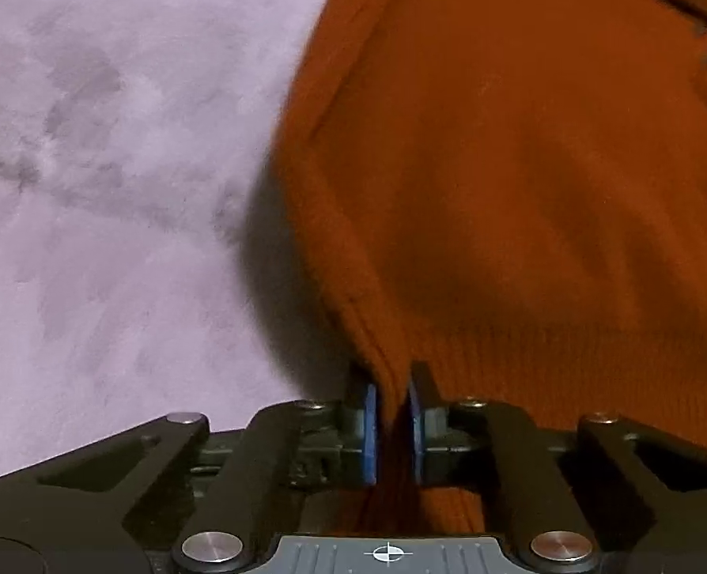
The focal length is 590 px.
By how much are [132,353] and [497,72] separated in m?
0.161

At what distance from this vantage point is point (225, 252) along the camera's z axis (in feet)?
0.583

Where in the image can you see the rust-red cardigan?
[580, 153]

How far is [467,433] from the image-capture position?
0.106 metres

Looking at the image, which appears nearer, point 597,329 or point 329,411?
point 329,411

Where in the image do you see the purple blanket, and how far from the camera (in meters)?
[26, 24], 0.177 meters

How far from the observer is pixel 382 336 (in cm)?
14.7

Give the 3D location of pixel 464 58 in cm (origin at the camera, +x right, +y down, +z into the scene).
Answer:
(4.1, -8.5, 20.8)

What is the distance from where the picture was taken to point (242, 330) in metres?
0.171

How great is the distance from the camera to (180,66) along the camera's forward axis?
189 mm

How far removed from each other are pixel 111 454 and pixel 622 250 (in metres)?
0.174

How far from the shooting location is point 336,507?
0.468 ft

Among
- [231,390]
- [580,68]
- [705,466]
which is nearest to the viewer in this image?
[705,466]

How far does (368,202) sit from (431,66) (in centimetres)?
6.3

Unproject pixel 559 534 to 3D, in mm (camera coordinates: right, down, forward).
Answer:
(24, 30, 64)

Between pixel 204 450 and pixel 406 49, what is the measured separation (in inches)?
6.44

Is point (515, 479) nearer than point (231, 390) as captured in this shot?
Yes

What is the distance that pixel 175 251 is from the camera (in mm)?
173

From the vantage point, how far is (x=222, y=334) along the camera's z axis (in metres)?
0.169
